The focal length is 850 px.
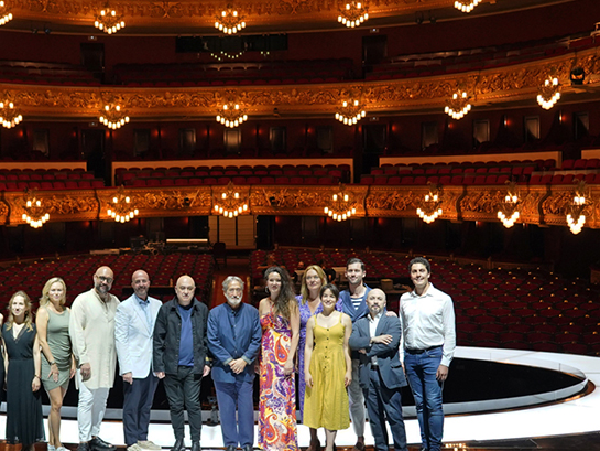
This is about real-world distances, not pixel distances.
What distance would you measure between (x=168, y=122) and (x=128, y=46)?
11.2ft

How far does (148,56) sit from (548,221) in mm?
18365

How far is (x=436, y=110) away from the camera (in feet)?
102

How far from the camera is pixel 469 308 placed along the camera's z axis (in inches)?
678

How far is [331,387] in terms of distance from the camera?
682 centimetres

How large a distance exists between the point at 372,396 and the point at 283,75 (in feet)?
87.3

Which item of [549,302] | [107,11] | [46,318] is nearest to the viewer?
[46,318]

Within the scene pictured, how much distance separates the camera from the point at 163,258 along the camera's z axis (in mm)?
25008

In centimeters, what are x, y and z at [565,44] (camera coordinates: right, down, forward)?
(774, -529, 2579)

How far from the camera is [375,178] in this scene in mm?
29769

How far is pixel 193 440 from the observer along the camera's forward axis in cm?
693

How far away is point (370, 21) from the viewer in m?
31.8

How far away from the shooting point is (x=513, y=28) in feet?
102

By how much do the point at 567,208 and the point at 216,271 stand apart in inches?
420

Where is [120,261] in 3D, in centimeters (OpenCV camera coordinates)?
(-512, 103, 2387)

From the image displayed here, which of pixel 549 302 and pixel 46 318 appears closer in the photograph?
pixel 46 318

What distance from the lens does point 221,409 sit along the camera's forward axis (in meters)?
7.08

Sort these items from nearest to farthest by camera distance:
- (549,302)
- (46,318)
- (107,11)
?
(46,318) < (549,302) < (107,11)

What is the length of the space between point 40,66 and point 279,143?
9.67m

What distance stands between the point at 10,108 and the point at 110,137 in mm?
5577

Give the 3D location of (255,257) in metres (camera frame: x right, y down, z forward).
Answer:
(-1.37, 0.99, 26.13)

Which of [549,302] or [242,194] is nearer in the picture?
[549,302]

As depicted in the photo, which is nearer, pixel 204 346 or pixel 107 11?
pixel 204 346
